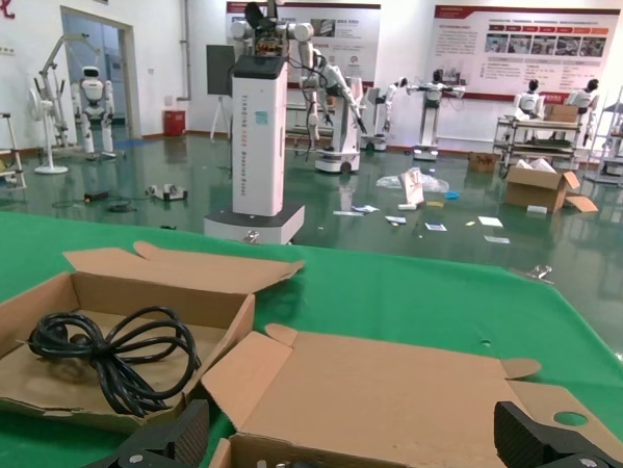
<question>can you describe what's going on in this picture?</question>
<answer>it's a big indoor room with a shiny green floor, where several robots stand around and posters hang on the white walls. up close there are open cardboard boxes on a green surface, and one of them has a bundled black cable in it. papers and another cardboard box are scattered on the floor further back.</answer>
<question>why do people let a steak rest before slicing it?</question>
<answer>resting helps the meat hold on to its juices when it's cut.</answer>
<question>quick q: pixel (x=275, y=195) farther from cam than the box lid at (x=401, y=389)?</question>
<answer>yes</answer>
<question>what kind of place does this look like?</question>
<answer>a robotics lab or workshop</answer>
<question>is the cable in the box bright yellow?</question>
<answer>no, the cable is black.</answer>
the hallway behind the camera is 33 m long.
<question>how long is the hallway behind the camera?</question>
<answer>the hallway is 33 m long.</answer>
